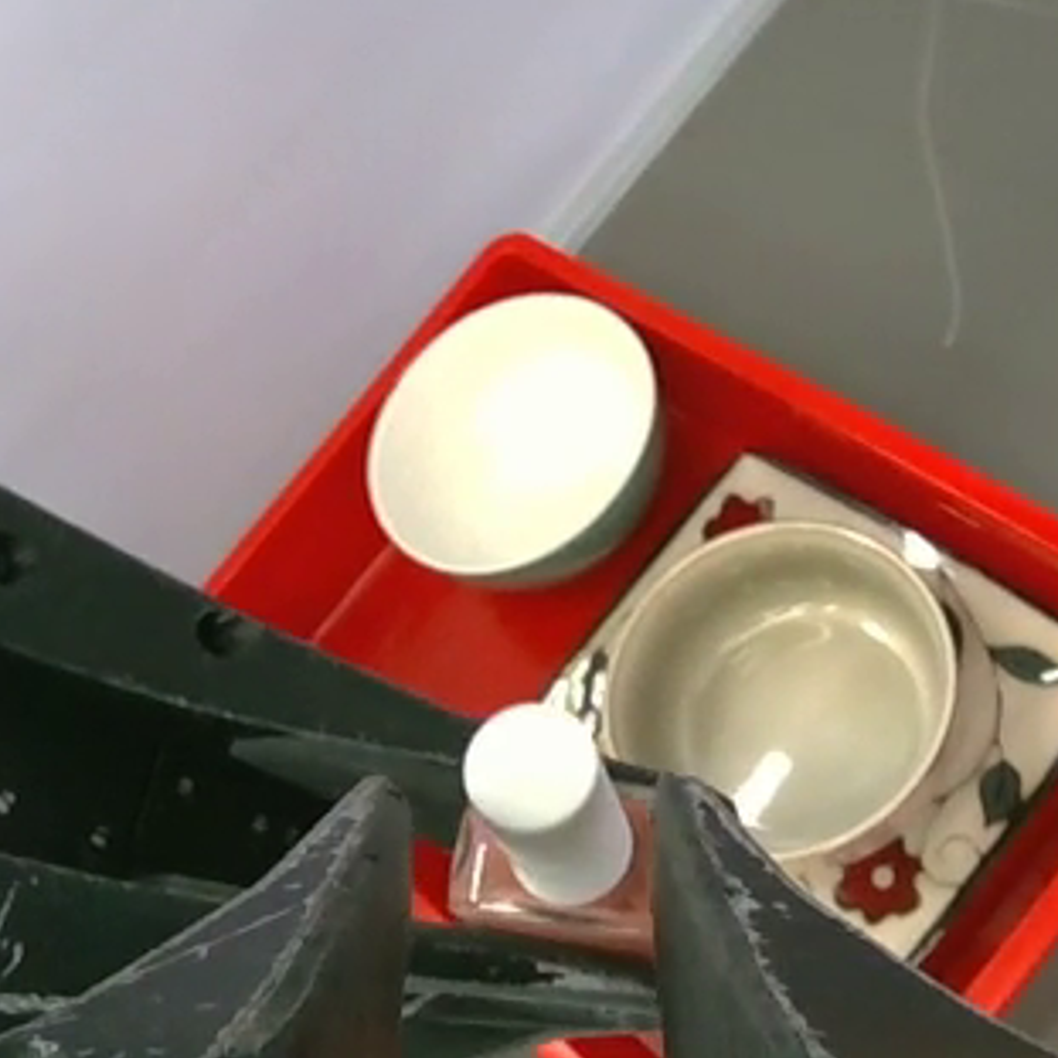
What's bigger in reality, the white bowl located at 515,447 or the white cap located at 539,780?
A) the white cap
B) the white bowl
=> B) the white bowl
Horizontal direction for moving the red tray located at 311,573 to the white bowl located at 515,447? (left/right)
A) left
B) right
=> B) right
If the white bowl located at 515,447 is your reference, is the white cap located at 539,780 up or down in this image?
A) up
B) down
=> B) down
Work out the camera-relative left/right, up/down and forward/back move that takes the white cap located at 539,780 to the spot where the red tray located at 311,573 is.
A) 0.133 m to the left, 0.044 m up and 0.566 m forward
B) 0.133 m to the right, 0.044 m down and 0.566 m forward
C) 0.133 m to the right, 0.044 m up and 0.566 m forward
D) 0.133 m to the left, 0.044 m down and 0.566 m forward
=> A) 0.133 m to the left, 0.044 m up and 0.566 m forward
Which way, closer to the camera or farther from it, must the white bowl located at 515,447 be carried to arrive at the white cap located at 539,780?
A) closer
B) farther
=> A) closer
